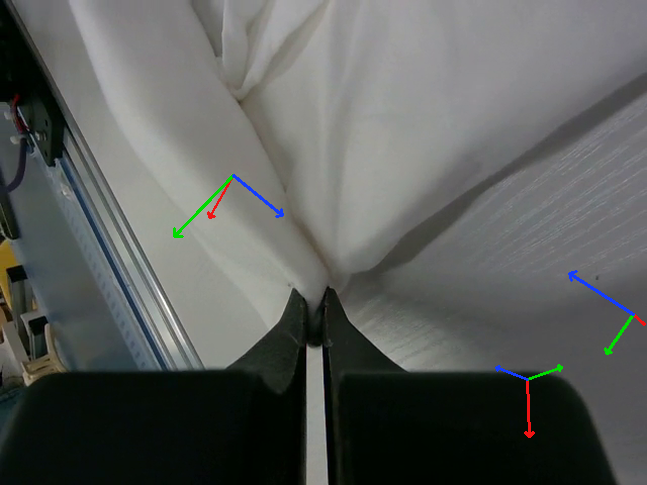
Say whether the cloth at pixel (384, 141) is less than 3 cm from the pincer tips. nope
